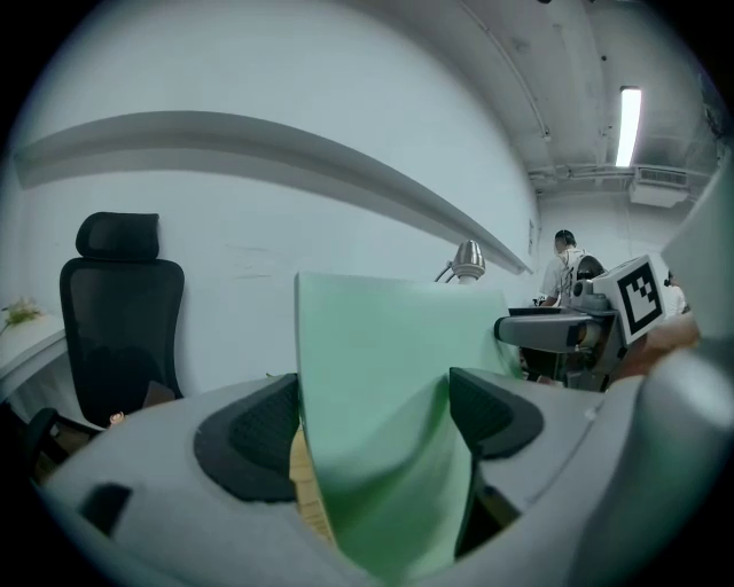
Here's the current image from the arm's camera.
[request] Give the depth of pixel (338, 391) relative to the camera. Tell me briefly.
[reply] 71 mm from the camera.
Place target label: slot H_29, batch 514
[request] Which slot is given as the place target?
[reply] Slot H_29
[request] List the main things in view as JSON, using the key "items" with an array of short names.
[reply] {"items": ["black office chair", "green sheet", "gripper fingers", "black-and-white square marker", "person", "ceiling light", "green plant", "white wall"]}
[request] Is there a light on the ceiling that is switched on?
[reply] Yes, a long ceiling light is on at the upper right.
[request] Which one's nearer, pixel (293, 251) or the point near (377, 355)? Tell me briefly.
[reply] I'd say the point near (377, 355).
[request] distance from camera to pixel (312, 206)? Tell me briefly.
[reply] Maybe 634 mm.
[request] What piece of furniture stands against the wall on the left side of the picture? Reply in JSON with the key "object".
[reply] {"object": "black office chair"}
